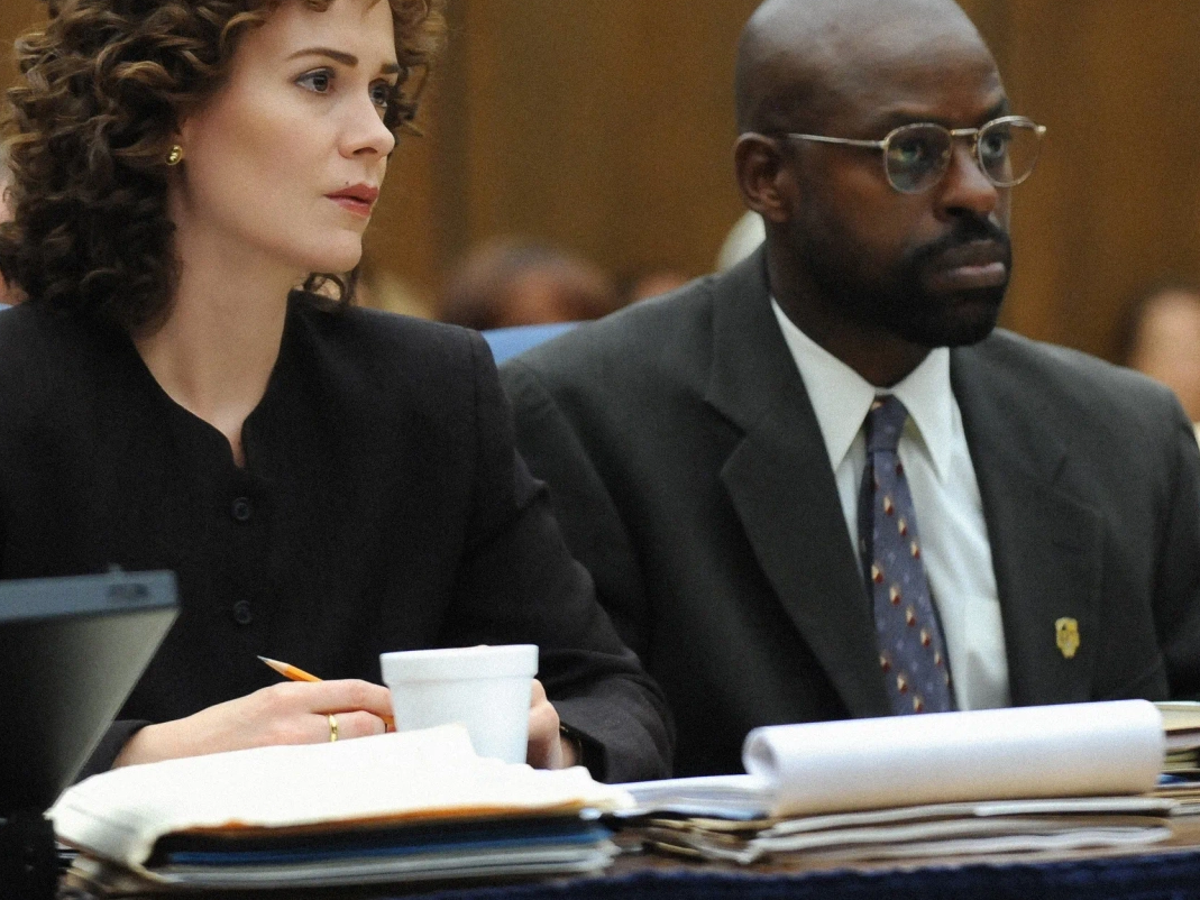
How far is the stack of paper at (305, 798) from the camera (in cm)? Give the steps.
Edge pixels: (54, 830), (627, 794)
True span ≈ 33.5 cm
Apparent span = sqrt((627 - 54)^2 + (830 - 794)^2) = 574 px
Focal length ≈ 5320 px
Distance from the camera = focal length * true span / apparent span = 5320 * 33.5 / 574 = 310.5 cm
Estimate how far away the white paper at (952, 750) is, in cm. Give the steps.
Edge pixels: (748, 771), (1164, 744)
True span ≈ 26.0 cm
Apparent span = sqrt((1164 - 748)^2 + (771 - 744)^2) = 417 px
Distance from the camera = focal length * true span / apparent span = 5320 * 26.0 / 417 = 331.7 cm
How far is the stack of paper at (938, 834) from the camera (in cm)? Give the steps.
Edge pixels: (644, 841), (1167, 821)
True span ≈ 32.3 cm
Apparent span = sqrt((1167 - 644)^2 + (841 - 821)^2) = 523 px
Distance from the camera = focal length * true span / apparent span = 5320 * 32.3 / 523 = 328.6 cm
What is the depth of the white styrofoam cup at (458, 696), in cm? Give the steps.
Edge pixels: (380, 665), (538, 665)
True span ≈ 10.5 cm
Apparent span = 538 - 380 = 158 px
Distance from the camera = focal length * true span / apparent span = 5320 * 10.5 / 158 = 353.5 cm
